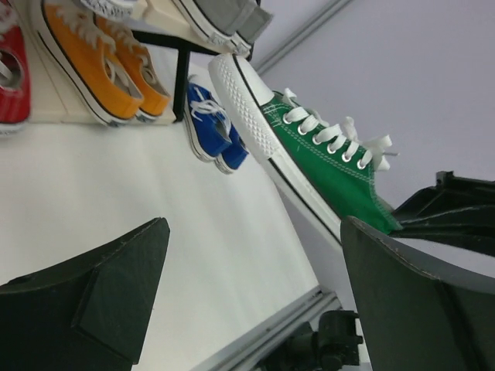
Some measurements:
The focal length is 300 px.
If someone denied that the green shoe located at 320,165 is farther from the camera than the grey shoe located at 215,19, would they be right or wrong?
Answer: right
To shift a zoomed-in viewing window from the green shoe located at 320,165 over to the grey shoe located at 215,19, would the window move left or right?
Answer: left
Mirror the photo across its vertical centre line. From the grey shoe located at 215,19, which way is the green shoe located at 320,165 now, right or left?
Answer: left
